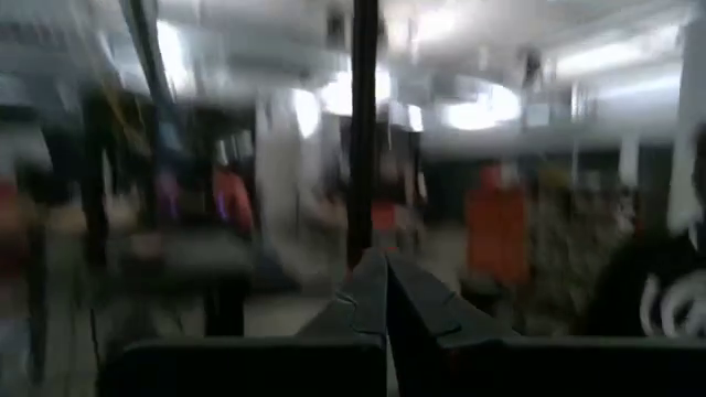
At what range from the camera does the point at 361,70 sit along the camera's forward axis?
0.599 metres

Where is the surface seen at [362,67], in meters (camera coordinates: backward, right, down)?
(-0.599, 0.010, -0.225)

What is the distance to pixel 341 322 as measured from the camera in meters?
0.062

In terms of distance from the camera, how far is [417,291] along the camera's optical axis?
0.249 ft

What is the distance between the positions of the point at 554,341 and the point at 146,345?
41 millimetres

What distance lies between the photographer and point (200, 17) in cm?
291.9

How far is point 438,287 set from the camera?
0.254 feet

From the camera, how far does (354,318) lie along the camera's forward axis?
2.50 inches

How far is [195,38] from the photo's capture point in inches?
114.72

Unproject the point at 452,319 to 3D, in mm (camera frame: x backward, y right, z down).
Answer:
(-64, 17, 21)

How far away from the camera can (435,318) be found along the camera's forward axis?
65 mm

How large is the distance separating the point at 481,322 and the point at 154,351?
0.051 metres

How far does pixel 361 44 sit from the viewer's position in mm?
600

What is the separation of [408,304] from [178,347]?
5.0 centimetres

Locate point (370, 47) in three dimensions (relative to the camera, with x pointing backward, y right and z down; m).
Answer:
(-0.598, 0.023, -0.259)
